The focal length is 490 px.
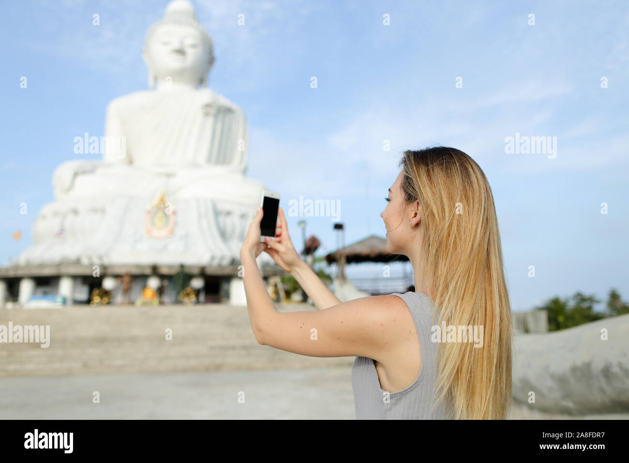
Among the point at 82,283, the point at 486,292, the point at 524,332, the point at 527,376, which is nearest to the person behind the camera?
the point at 486,292

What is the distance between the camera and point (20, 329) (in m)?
11.5

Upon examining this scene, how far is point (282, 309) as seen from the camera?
1444 centimetres

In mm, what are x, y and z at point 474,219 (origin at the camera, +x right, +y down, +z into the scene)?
(385, -30, 1187)

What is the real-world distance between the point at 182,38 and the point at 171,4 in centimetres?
333

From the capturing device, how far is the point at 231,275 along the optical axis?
1962cm

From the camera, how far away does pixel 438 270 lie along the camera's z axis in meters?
1.20

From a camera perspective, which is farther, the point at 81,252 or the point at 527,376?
the point at 81,252

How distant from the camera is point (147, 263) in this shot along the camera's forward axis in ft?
62.4

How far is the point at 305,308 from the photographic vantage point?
14680 millimetres

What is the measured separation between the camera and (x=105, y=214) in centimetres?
2061

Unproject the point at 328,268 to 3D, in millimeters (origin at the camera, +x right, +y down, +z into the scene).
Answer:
(520, 1350, 18047)

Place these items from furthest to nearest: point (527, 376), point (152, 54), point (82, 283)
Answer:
1. point (152, 54)
2. point (82, 283)
3. point (527, 376)

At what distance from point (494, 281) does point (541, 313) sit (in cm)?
669

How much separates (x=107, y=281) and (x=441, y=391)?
1851 centimetres

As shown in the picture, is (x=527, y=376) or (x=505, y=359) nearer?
(x=505, y=359)

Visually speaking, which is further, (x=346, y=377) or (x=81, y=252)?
(x=81, y=252)

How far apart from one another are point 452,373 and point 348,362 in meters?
8.86

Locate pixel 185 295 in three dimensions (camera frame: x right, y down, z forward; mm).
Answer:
(-4580, 2269, 17516)

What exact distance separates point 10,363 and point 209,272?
10483 mm

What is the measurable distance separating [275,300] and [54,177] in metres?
11.9

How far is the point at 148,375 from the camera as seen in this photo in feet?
27.8

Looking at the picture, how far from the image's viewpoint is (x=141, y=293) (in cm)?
1888
